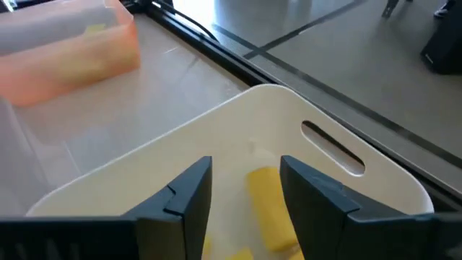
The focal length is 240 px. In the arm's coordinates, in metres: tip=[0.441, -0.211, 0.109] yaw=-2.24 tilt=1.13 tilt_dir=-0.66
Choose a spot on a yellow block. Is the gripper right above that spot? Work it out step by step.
Yellow block: at (263, 180)
Going straight down, the gripper lands at: (246, 242)
Error right in the picture ≈ 0.015 m
Error up in the picture ≈ 0.036 m
Picture right, in the arm's axes = (cos(yaw), sin(yaw)) = (cos(-2.24), sin(-2.24)) = (-0.620, -0.784)
Picture up, in the arm's axes = (-sin(yaw), cos(yaw)) = (0.784, -0.620)
Move = error right · picture right + error up · picture up = 0.015 · (-0.620, -0.784) + 0.036 · (0.784, -0.620) = (0.019, -0.034) m
New position = tip + move = (0.441, -0.211) + (0.019, -0.034) = (0.460, -0.245) m
Length of the move = √(0.019² + (-0.034)²) = 0.039 m
Lined up (within 0.02 m)? 0.039 ≥ 0.02, so no
